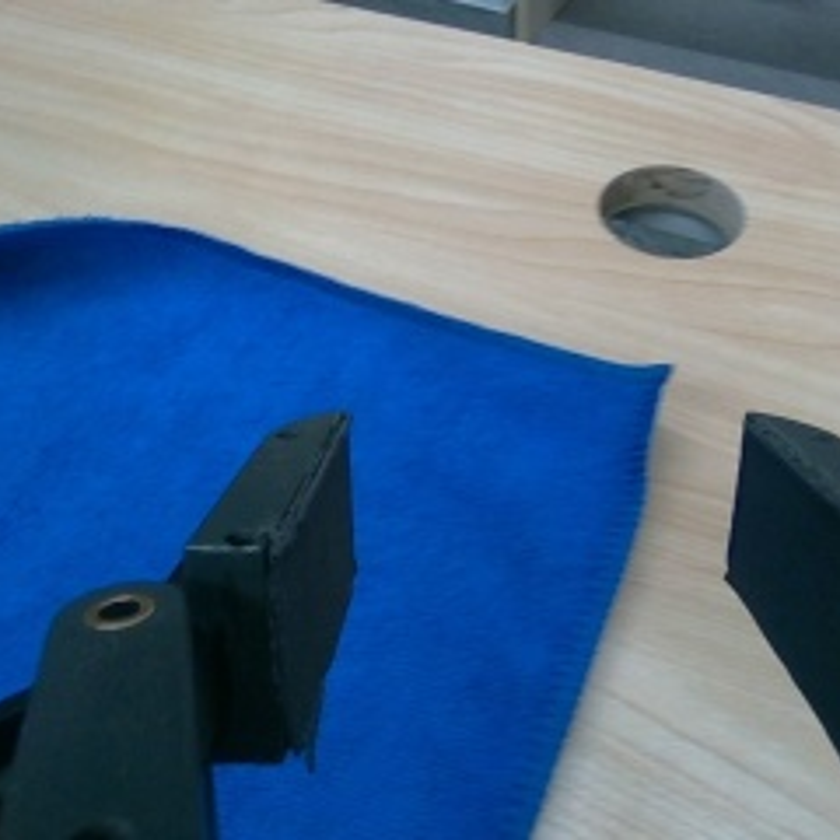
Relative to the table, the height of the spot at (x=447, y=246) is 0.0 cm.
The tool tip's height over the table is 7.6 cm.
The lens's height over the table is 17.0 cm.
